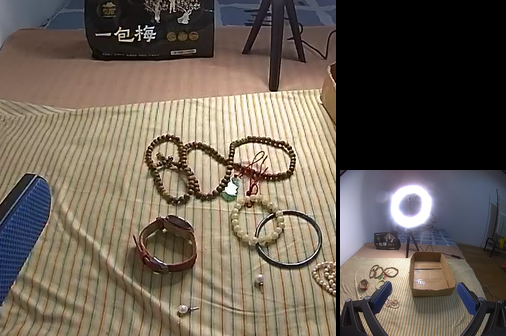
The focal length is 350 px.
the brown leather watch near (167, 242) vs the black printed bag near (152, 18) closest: the brown leather watch
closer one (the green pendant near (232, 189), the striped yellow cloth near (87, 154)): the green pendant
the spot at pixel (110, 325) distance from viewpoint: 30.0 cm
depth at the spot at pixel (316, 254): 32.8 cm
